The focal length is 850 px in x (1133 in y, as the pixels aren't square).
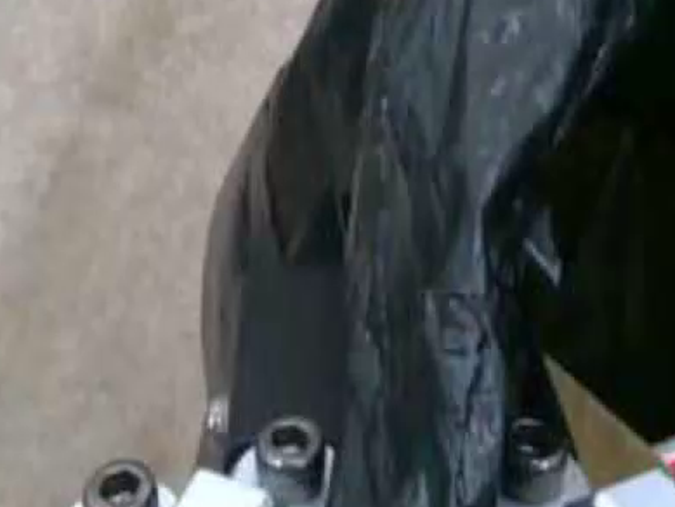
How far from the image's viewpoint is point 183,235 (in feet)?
1.692

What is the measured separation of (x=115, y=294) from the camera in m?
0.497

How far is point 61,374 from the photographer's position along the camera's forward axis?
47.4cm

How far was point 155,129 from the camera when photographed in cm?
54.6

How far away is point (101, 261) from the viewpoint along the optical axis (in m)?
0.504

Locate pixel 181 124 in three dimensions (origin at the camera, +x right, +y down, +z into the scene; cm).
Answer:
(-10.2, -6.4, 54.9)

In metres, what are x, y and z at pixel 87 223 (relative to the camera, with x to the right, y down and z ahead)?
(-0.154, -0.014, 0.513)

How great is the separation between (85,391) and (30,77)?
17.9 cm

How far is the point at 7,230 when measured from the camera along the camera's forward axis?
0.507 metres

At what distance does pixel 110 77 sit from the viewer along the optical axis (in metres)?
0.559

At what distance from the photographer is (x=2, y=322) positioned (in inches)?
19.01

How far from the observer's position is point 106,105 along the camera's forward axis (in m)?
0.549

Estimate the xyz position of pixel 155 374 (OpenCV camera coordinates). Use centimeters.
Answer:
(-10.4, 5.1, 47.9)
